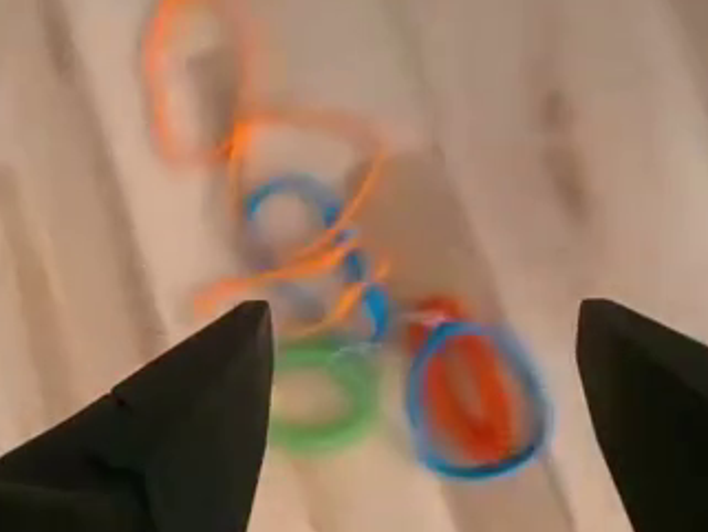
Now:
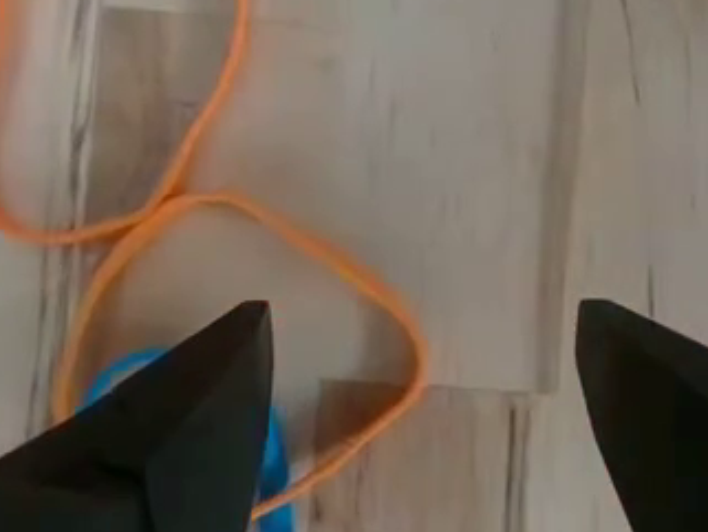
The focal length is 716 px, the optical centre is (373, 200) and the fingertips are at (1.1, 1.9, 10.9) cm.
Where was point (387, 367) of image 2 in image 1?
[365, 157]
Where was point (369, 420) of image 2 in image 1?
[362, 183]
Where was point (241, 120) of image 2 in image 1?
[260, 81]
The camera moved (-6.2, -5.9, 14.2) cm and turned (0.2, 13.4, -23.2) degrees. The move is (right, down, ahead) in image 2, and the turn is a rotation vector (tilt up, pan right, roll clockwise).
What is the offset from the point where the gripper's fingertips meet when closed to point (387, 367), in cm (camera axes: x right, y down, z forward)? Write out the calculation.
In image 1: (365, 157)
Lens distortion: small
Corrected for the turn = (365, 157) rotated by (-0.2, -13.4, 23.2) degrees = (217, 124)
Disparity in y = 124 - 367 = -243 px
Pixels from centre = 124 - 200 = -76 px
Depth = (focal length * move down - pixels from centre * move ahead) / disparity = (716 * (-5.9) - (-76) * 14.2) / (-243) = (-4224.4 - (-1079.2)) / (-243) = -3145.2 / (-243) = 12.9 cm
Right of the camera = (x - centre x) * depth / focal length = (387 - 373) * 12.9 / 716 = 0.3 cm
Down from the camera = (y - centre y) * depth / focal length = (367 - 200) * 12.9 / 716 = 3.0 cm
From the fingertips = (right, down, depth) - fingertips = (0.3, 3.0, 12.9) - (1.1, 1.9, 10.9) = (-0.8, 1.1, 2.0) cm
Between the fingers? maybe
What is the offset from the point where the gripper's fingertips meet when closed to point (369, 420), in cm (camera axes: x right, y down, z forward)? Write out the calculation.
In image 1: (362, 183)
Lens distortion: small
Corrected for the turn = (362, 183) rotated by (-0.2, -13.4, 23.2) degrees = (203, 148)
Disparity in y = 148 - 420 = -272 px
Pixels from centre = 148 - 200 = -52 px
Depth = (focal length * move down - pixels from centre * move ahead) / disparity = (716 * (-5.9) - (-52) * 14.2) / (-272) = (-4224.4 - (-738.4)) / (-272) = -3486 / (-272) = 12.8 cm
Right of the camera = (x - centre x) * depth / focal length = (369 - 373) * 12.8 / 716 = -0.1 cm
Down from the camera = (y - centre y) * depth / focal length = (420 - 200) * 12.8 / 716 = 3.9 cm
From the fingertips = (right, down, depth) - fingertips = (-0.1, 3.9, 12.8) - (1.1, 1.9, 10.9) = (-1.2, 2.0, 1.9) cm
Between the fingers? no
